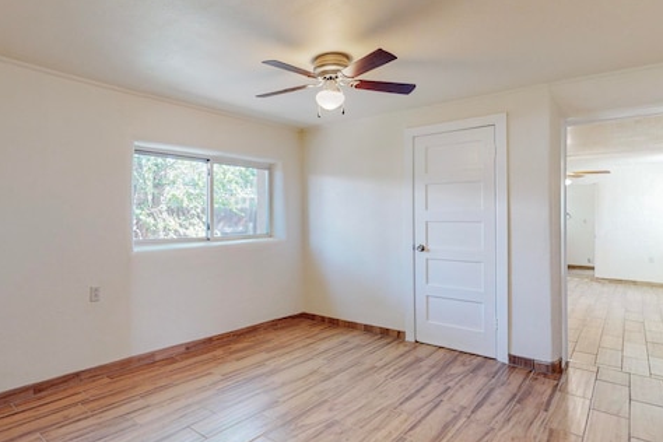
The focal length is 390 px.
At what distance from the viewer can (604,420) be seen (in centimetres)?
268

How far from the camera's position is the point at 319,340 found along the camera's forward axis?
13.6ft

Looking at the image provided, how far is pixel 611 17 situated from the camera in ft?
7.26

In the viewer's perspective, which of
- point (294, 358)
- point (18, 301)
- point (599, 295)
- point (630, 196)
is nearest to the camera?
point (18, 301)

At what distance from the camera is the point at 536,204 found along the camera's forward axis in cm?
344

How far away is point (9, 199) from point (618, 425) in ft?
14.3

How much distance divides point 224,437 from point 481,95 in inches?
136

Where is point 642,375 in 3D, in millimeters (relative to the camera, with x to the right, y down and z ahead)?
(2572, 1280, 3434)

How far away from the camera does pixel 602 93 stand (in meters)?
3.27

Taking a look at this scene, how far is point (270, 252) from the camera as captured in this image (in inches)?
182

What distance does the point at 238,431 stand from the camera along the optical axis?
2.38m

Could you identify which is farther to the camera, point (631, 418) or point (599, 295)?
point (599, 295)

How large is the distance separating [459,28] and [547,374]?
2.83 m

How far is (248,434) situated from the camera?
7.70ft

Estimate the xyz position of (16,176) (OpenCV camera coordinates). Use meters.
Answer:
(-2.27, -0.32, 2.65)

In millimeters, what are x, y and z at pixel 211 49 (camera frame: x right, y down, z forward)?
(-787, -1122, 2483)

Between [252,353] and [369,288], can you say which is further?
[369,288]

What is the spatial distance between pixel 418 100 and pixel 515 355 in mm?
2487

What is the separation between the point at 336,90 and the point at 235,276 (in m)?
2.48

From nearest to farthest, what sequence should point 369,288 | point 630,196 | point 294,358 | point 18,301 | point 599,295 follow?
point 18,301 < point 294,358 < point 369,288 < point 599,295 < point 630,196

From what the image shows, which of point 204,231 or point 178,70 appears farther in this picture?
point 204,231

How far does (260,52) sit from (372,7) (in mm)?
865

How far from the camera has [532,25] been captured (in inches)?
90.0
